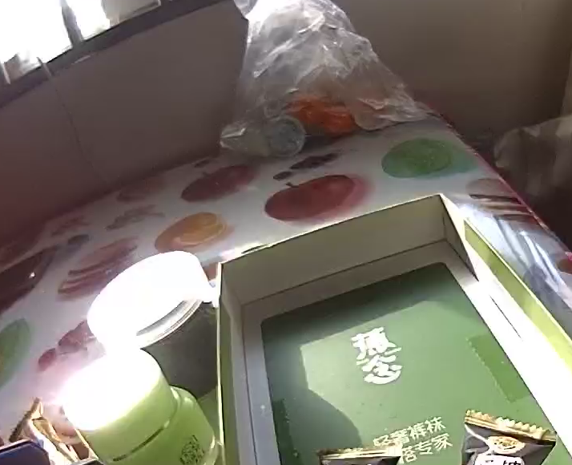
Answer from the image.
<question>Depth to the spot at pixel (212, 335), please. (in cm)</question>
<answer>About 26.3 centimetres</answer>
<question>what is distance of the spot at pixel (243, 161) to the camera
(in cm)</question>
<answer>About 59.3 centimetres</answer>
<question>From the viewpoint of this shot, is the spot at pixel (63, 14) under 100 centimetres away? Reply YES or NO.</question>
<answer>YES</answer>
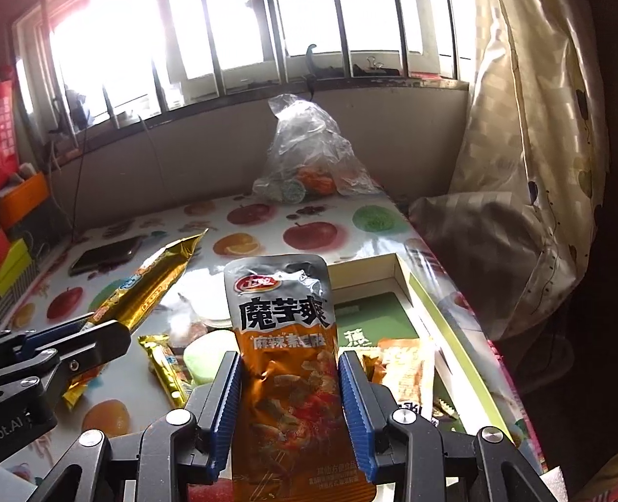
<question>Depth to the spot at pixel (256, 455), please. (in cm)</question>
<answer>About 8.6 centimetres</answer>
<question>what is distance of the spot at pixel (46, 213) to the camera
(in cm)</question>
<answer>About 58.8 centimetres</answer>
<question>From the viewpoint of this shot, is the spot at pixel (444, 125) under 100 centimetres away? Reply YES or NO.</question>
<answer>YES</answer>
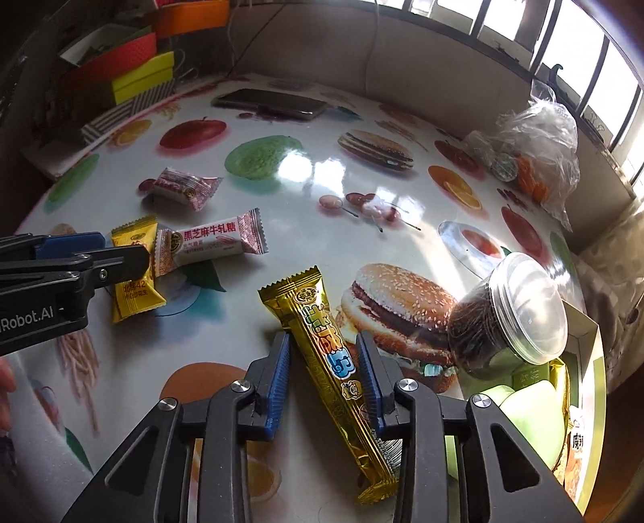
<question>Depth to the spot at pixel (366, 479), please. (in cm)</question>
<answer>About 9.5 centimetres</answer>
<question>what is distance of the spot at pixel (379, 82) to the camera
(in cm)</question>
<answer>About 38.3 centimetres</answer>
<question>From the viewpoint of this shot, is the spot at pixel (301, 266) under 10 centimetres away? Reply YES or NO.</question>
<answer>NO</answer>
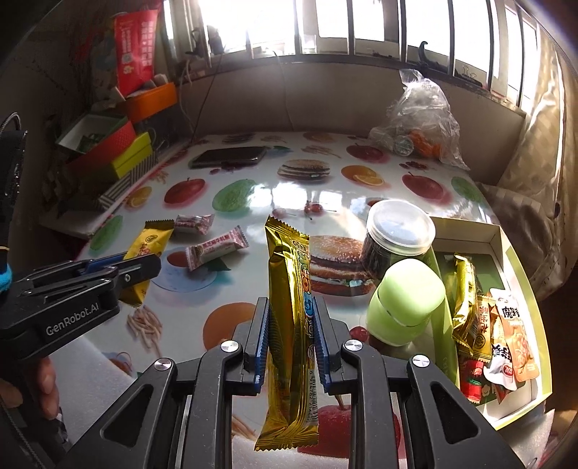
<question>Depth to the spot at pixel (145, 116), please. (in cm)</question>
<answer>About 44.4 centimetres</answer>
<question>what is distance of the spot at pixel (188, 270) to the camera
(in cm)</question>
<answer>About 24.6 centimetres</answer>
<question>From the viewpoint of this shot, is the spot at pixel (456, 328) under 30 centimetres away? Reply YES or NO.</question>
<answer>YES</answer>
